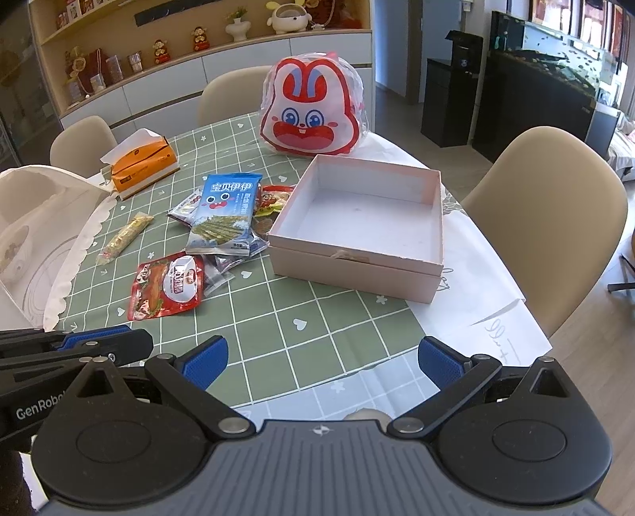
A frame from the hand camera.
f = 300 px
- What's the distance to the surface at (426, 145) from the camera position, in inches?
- 86.6 inches
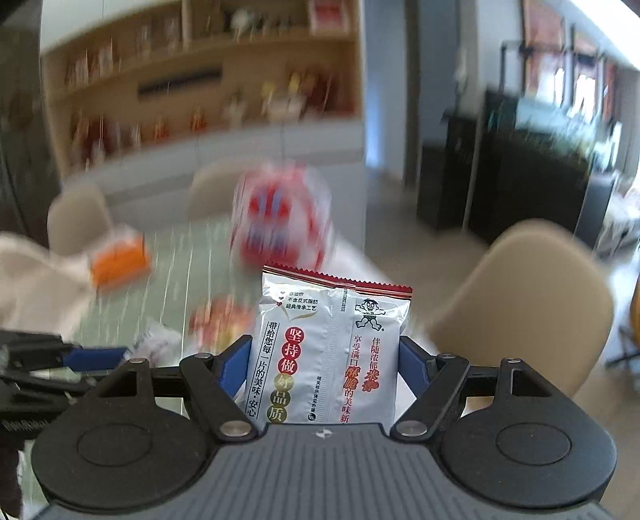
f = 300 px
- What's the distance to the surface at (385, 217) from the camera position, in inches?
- 103.3 inches
